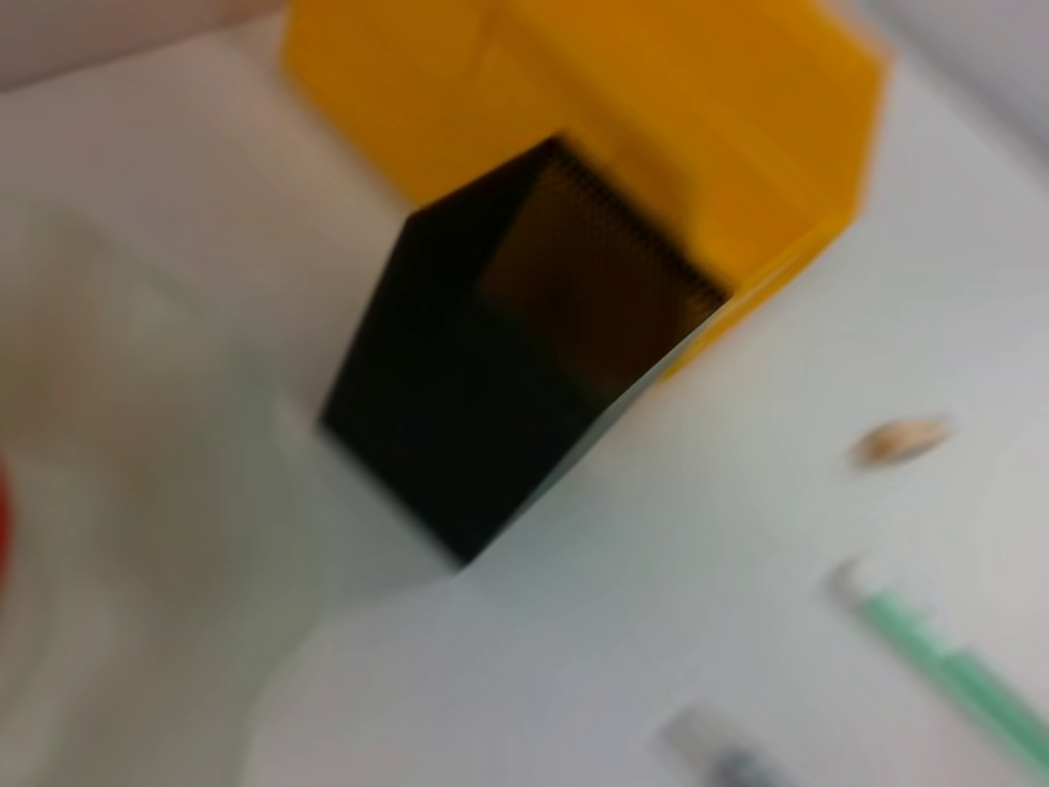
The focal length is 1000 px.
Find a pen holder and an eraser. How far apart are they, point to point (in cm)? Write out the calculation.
Pen holder: pixel (494, 412), depth ≈ 28.1 cm
Eraser: pixel (900, 440), depth ≈ 41.7 cm
Difference across the image ≈ 16.6 cm
Depth difference = 41.7 − 28.1 = 13.6 cm
Distance = √(difference across the image² + depth difference²) = √(16.6² + 13.6²) = 21.5 cm
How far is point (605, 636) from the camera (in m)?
0.339
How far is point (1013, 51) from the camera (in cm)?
65.1
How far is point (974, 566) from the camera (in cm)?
42.2
